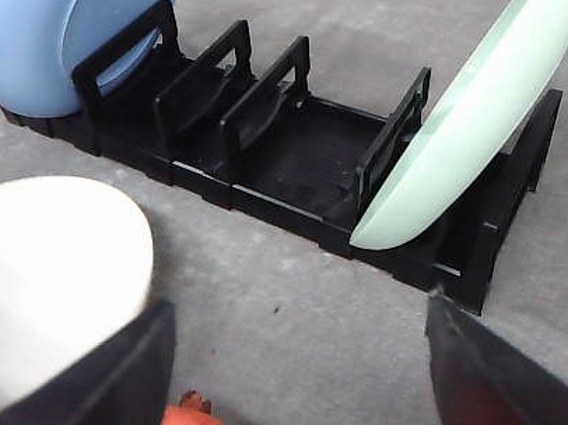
> Need depth of the spot at pixel (x=98, y=281) from the camera. Roughly is fine. Write numbers in words.
Sixteen inches
> Report the depth value at the spot at pixel (x=44, y=164). Roughly is fine. Write numbers in words.
Nineteen inches
> What is the depth value of the spot at pixel (x=343, y=62)? Roughly is fine. Write numbers in words.
Twenty-one inches
> Tell me how far into the scene the spot at pixel (x=350, y=105) sits, measured from the camera. Roughly is fine. Write numbers in words.
Twenty inches
> Say which is more distant from the camera: the spot at pixel (x=178, y=213) or the spot at pixel (x=431, y=199).
The spot at pixel (x=178, y=213)
